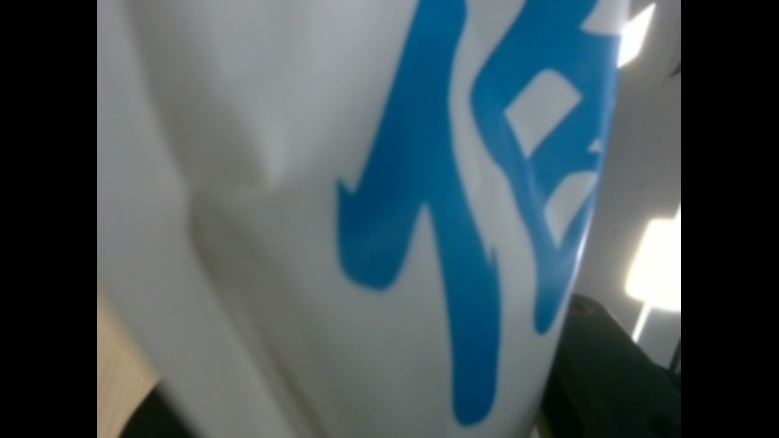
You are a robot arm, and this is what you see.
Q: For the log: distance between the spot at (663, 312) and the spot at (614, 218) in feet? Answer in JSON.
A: {"value_ft": 2.1}
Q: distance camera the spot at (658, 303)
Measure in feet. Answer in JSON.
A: {"value_ft": 6.9}
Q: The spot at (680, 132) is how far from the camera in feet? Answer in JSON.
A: {"value_ft": 7.0}
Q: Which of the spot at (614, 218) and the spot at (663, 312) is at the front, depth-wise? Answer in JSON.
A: {"value": "spot at (663, 312)"}
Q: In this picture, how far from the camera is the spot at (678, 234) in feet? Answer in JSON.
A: {"value_ft": 6.8}
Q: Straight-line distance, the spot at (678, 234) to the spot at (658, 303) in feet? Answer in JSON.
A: {"value_ft": 1.3}
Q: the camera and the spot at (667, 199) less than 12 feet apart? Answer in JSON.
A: {"value": true}
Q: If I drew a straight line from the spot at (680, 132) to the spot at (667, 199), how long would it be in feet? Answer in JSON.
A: {"value_ft": 1.2}
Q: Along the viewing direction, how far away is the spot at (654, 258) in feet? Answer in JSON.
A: {"value_ft": 7.1}
